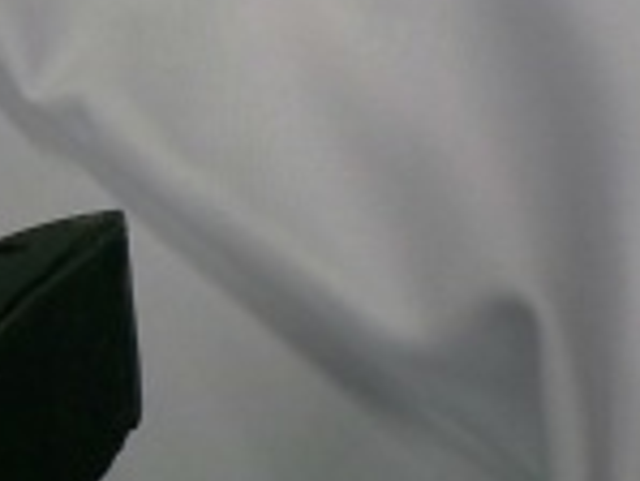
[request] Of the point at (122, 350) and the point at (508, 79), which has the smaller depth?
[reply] the point at (122, 350)
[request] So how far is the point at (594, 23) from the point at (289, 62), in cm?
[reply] around 4.8 centimeters
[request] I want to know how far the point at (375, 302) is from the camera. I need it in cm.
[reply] around 12.1 centimeters
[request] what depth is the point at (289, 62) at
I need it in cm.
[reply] around 14.9 centimeters
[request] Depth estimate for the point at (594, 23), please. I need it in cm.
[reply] around 13.8 centimeters
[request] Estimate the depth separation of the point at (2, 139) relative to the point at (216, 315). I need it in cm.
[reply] around 2.7 centimeters
